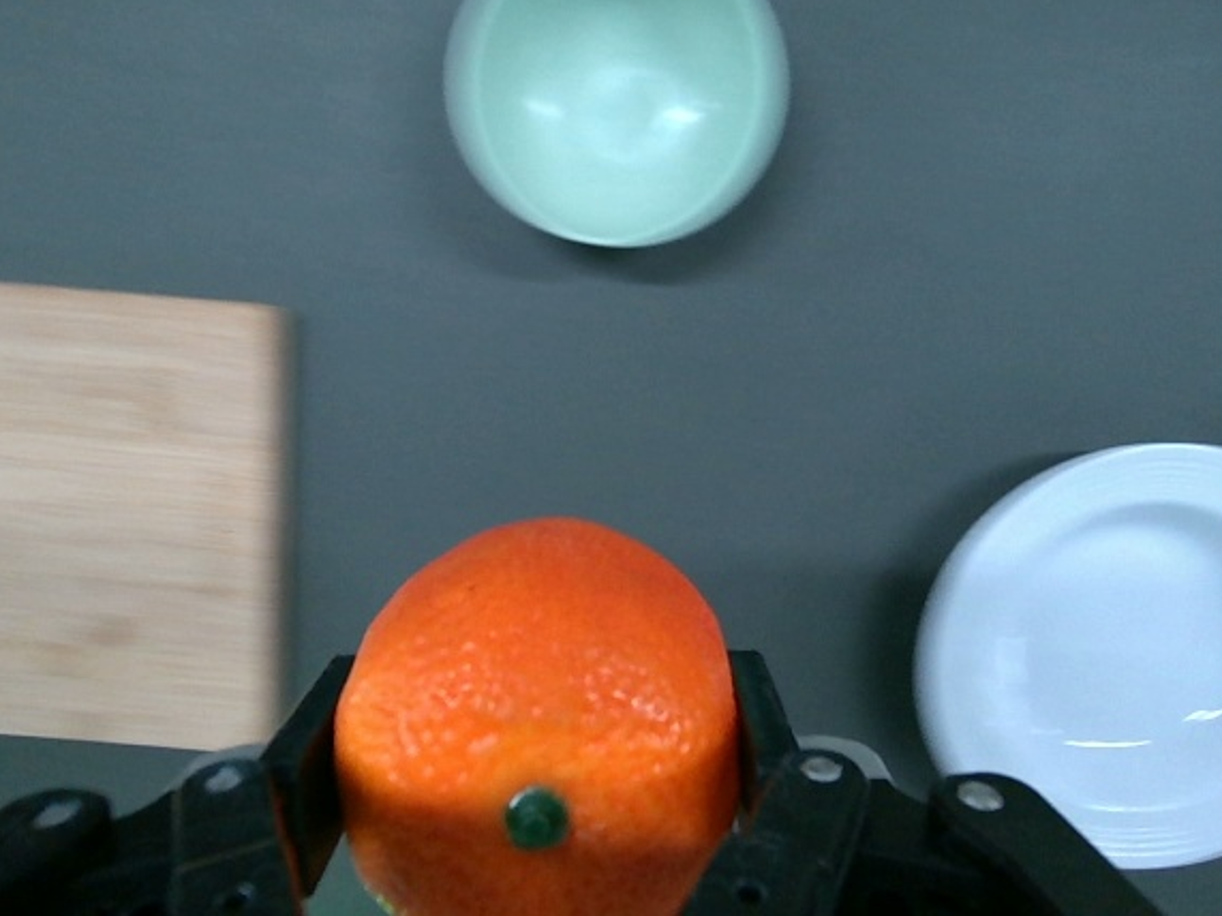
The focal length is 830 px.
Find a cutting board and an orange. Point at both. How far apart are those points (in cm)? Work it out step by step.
Cutting board: pixel (97, 433), depth ≈ 41.6 cm
Orange: pixel (536, 728), depth ≈ 12.8 cm
Gap in the image plane ≈ 24.7 cm
Depth gap = 41.6 − 12.8 = 28.8 cm
Distance = √(gap in the image plane² + depth gap²) = √(24.7² + 28.8²) = 37.9 cm
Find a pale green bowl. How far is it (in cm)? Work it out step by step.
Location: (621, 71)
Edge pixels: (446, 81), (788, 81)
Size in the image = 788 − 446 = 342 px
True size ≈ 14.6 cm
Distance = focal length × true size / size in the image = 830 × 14.6 / 342 = 35.4 cm
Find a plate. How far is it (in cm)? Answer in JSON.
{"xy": [1096, 660], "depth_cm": 43.0}
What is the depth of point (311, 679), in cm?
44.6
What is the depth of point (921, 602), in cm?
43.5
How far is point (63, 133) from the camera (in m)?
0.410
